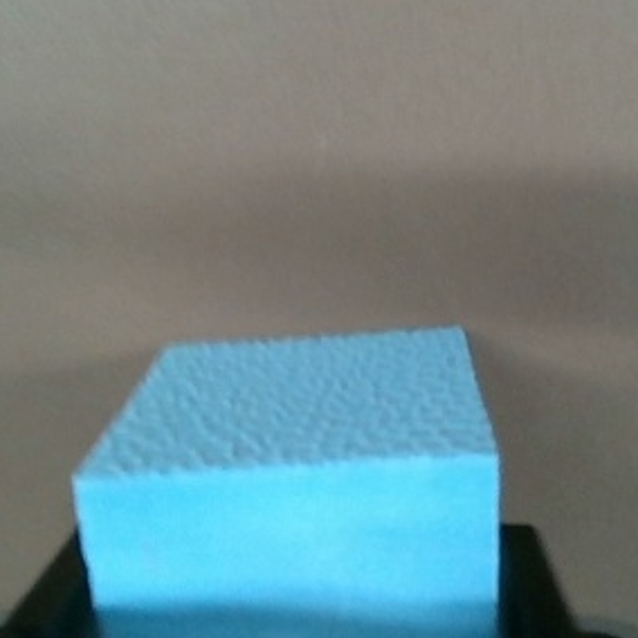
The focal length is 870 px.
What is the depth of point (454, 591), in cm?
12.5
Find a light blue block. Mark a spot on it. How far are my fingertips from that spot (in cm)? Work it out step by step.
Where the fingertips would meet: at (314, 562), depth ≈ 16.4 cm
Light blue block: at (288, 499), depth ≈ 12.1 cm
Ahead = object depth − fingertip depth = 12.1 − 16.4 = -4.3 cm
Right of the fingertips ≈ -0.1 cm
Down from the fingertips ≈ -2.4 cm
Total distance = √(ahead² + right² + down²) = √((-4.3)² + (-0.1)² + (-2.4)²) = 4.9 cm
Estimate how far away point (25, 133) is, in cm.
16.6
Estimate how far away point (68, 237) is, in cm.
17.0
